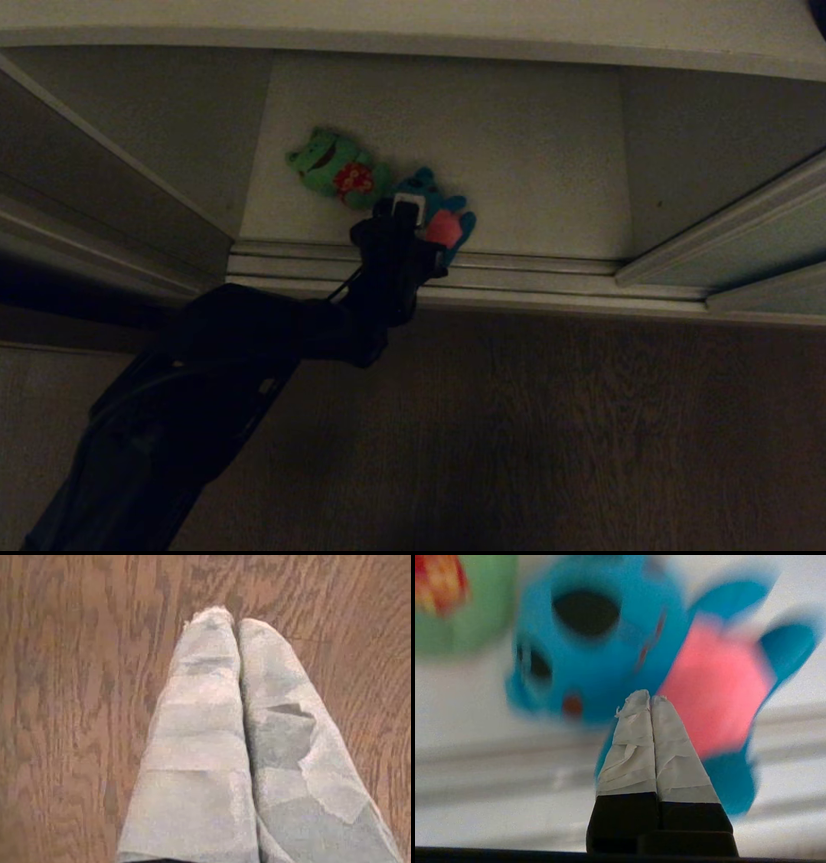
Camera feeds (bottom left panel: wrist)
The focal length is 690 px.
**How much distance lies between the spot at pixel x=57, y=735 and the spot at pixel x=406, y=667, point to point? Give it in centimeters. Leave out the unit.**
28.8

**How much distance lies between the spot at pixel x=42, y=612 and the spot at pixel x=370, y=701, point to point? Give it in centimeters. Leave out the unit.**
27.6

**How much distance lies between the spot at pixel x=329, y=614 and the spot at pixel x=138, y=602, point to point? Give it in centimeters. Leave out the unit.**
15.6

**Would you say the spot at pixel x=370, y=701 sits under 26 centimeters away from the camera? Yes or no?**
no

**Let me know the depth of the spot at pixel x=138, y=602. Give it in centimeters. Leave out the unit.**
55.0

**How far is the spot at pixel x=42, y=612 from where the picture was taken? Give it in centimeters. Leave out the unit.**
54.6

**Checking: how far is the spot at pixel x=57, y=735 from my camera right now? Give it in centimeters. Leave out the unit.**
54.9

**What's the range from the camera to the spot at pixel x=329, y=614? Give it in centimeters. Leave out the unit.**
56.0

